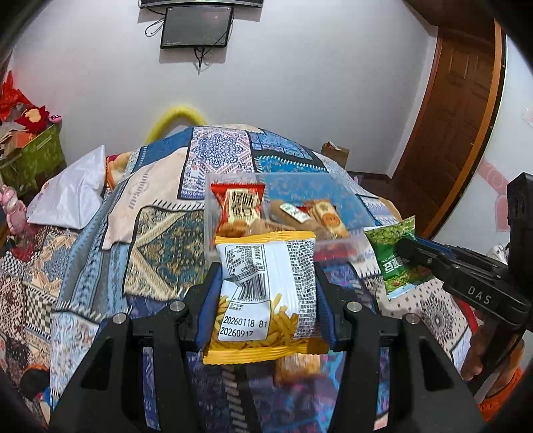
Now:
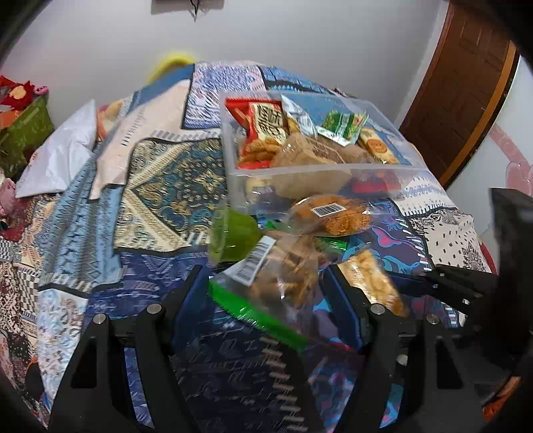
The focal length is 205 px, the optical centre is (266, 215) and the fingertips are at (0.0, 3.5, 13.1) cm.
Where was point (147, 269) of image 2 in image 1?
[147, 311]
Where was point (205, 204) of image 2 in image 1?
[192, 267]
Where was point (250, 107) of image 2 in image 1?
[226, 194]
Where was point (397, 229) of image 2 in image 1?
[349, 290]
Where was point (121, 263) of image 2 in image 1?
[128, 304]
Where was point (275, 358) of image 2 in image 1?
[228, 379]
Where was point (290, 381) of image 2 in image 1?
[239, 396]
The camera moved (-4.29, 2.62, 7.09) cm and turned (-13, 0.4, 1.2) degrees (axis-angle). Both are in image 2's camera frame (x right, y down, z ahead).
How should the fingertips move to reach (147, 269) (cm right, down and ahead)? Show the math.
Same point in image 1: (147, 311)
Lens distortion: too large to triangulate
Depth by eye ≈ 16.4 cm
Right of the camera ≈ -11.2 cm
Down from the camera ≈ 5.1 cm
Offset = (right, down, depth) - fingertips = (-11.2, 5.1, 16.4) - (0.0, 3.5, 13.1) = (-11.2, 1.6, 3.3) cm
Between the fingers? no
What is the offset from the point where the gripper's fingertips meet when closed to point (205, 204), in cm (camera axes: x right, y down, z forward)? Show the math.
Same point in image 1: (192, 267)
Lens distortion: too large to triangulate
Depth by eye ≈ 22.0 cm
Right of the camera ≈ -6.9 cm
Down from the camera ≈ -1.2 cm
Offset = (right, down, depth) - fingertips = (-6.9, -1.2, 22.0) - (0.0, 3.5, 13.1) = (-6.9, -4.7, 8.9) cm
Between the fingers? no
